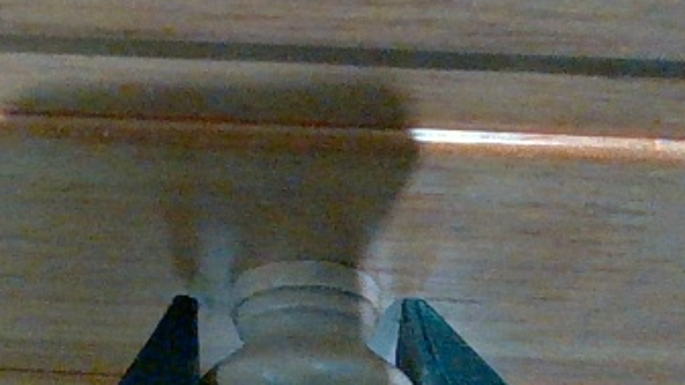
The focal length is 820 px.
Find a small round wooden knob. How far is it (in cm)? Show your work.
Pixel: (300, 373)
Opposite edges: (211, 367), (396, 367)
Apparent size = 396 - 211 = 185 px
True size ≈ 2.0 cm
Depth = focal length * true size / apparent size = 820 * 2.0 / 185 = 8.9 cm
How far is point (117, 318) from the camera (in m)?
0.110
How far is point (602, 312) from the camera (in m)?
0.103
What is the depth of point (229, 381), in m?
0.084
